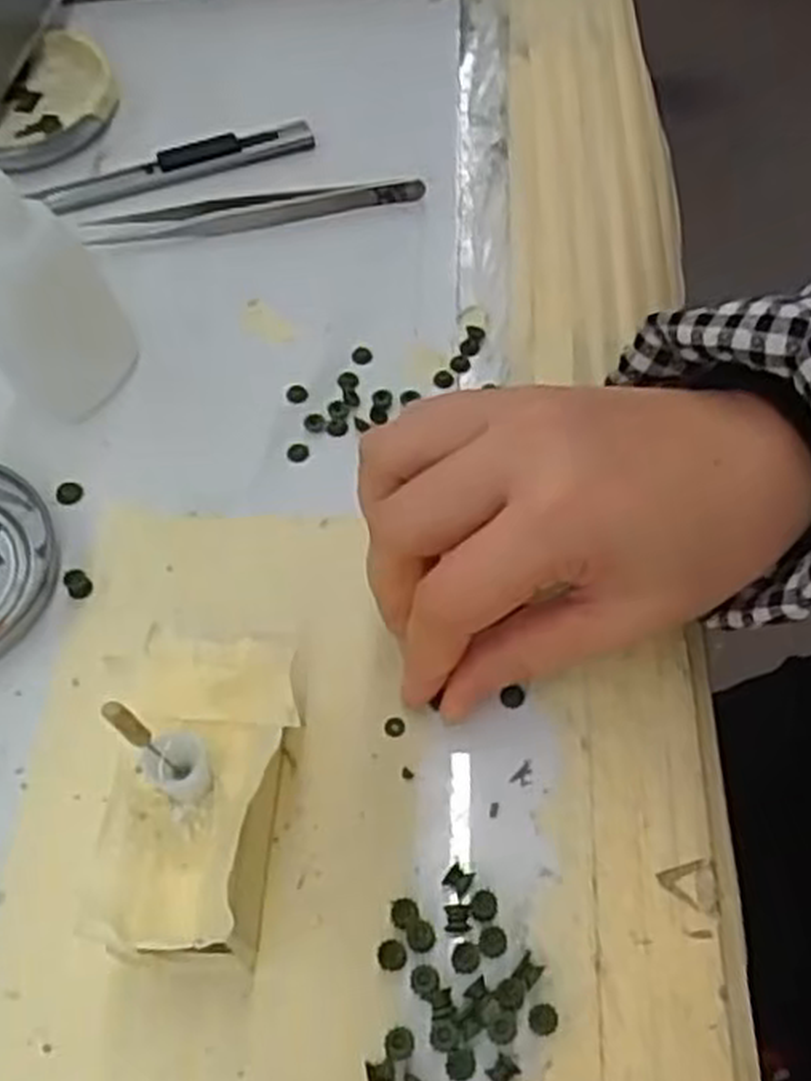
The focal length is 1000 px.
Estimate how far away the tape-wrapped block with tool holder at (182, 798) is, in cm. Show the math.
Edge pixels: (205, 639), (186, 956)
Real size ≈ 8.2 cm
Apparent size = √((205 - 186)² + (956 - 639)²) = 318 px
Depth = focal length · real size / apparent size = 1000 · 8.2 / 318 = 25.8 cm
